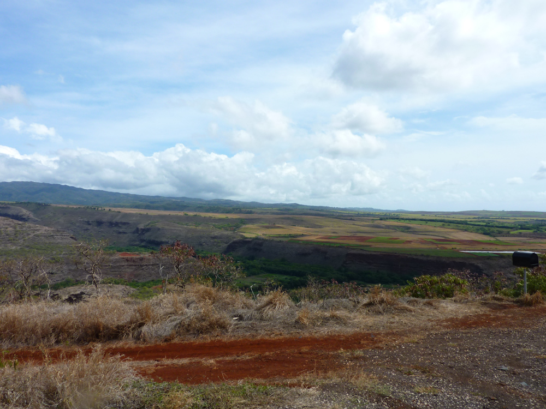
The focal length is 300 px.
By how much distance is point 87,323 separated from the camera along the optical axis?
23.4 feet

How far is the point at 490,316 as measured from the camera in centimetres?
830

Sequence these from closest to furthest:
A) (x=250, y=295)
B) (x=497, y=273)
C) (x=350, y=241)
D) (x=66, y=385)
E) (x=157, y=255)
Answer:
(x=66, y=385) < (x=250, y=295) < (x=497, y=273) < (x=157, y=255) < (x=350, y=241)

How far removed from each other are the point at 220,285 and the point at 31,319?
581cm

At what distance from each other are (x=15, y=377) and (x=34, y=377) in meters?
0.25

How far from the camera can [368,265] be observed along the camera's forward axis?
58188 mm

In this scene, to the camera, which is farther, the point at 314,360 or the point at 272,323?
the point at 272,323

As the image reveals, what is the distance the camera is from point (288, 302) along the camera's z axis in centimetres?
917

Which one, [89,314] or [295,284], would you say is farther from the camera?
[295,284]

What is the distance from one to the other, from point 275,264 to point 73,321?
62.1 metres

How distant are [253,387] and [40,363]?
4.28 metres

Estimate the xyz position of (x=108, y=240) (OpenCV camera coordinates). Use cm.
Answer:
(-1068, 235, 1916)

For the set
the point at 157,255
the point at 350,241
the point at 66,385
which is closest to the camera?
the point at 66,385

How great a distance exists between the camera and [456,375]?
197 inches

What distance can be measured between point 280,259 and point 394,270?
2732cm

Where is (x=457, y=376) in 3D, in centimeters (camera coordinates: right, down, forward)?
(312, 290, 500)

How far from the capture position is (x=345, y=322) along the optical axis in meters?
7.96

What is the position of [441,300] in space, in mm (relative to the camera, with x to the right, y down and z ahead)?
(5667, 3224, 9938)

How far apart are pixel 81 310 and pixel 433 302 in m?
10.2

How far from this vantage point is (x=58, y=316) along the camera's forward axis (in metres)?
7.21

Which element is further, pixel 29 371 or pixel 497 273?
pixel 497 273

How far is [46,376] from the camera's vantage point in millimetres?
3957

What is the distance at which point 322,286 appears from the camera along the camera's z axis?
26891 mm
